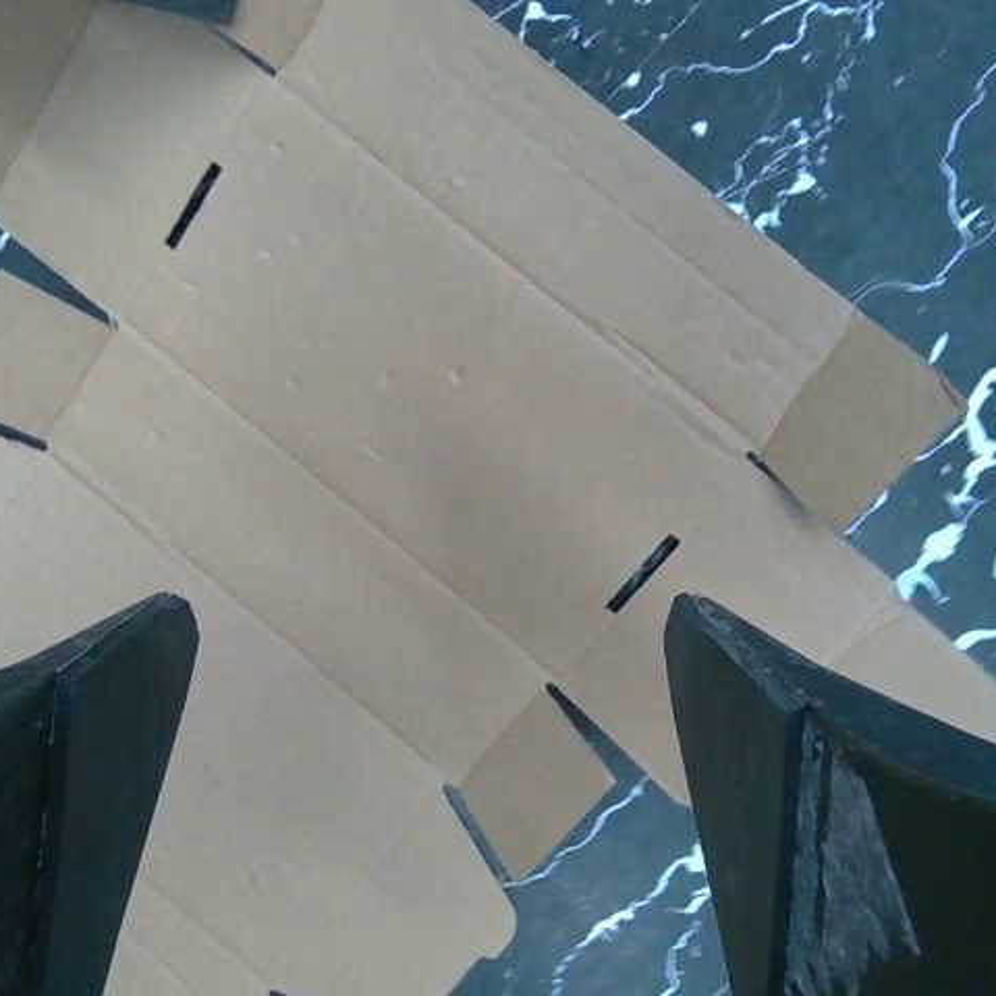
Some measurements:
[request] Along the direction of approach, how far does the cardboard at pixel (440,382) lie ahead of the tips?
A: 73 mm
B: 130 mm
[reply] B
